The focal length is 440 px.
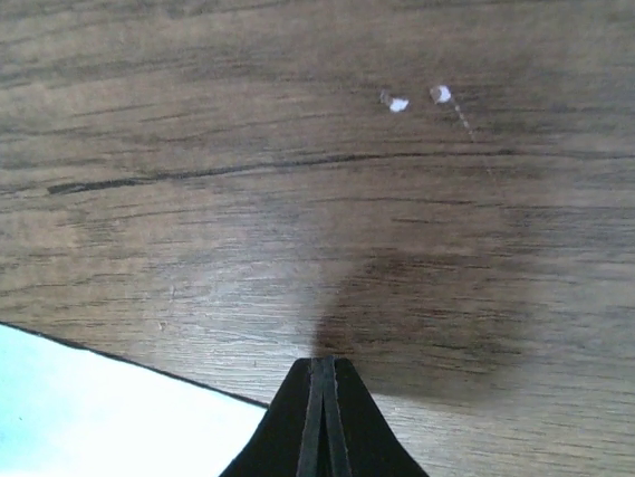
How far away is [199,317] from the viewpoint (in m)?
0.104

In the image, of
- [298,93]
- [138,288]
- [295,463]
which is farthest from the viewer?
[138,288]

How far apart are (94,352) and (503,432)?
10.2 centimetres

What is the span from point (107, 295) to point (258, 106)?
6.1 centimetres

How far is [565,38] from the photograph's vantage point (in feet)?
0.234

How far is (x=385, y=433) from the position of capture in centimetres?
6.3

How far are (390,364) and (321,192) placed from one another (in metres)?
0.041

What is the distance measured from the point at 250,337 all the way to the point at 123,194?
0.044 m

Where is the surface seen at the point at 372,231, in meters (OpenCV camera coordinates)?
(0.011, -0.001, 0.088)

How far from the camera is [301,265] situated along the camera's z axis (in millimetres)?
94

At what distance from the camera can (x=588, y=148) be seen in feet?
0.248

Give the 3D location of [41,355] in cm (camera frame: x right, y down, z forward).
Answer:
(-7.6, 3.2, 11.8)

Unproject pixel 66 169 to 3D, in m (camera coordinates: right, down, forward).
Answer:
(-0.058, -0.016, 0.099)

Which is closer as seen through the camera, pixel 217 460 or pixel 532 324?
pixel 532 324

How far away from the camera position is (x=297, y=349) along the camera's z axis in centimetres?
10.1

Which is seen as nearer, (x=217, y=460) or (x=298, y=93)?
(x=298, y=93)

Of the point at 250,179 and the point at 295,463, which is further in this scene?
the point at 250,179

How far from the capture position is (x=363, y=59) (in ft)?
0.258

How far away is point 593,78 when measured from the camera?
72 millimetres

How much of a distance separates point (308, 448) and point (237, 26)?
2.95 inches

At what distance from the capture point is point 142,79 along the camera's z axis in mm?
89

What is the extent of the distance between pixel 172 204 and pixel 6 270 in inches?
2.13

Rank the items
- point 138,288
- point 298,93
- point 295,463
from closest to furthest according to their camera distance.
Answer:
1. point 295,463
2. point 298,93
3. point 138,288
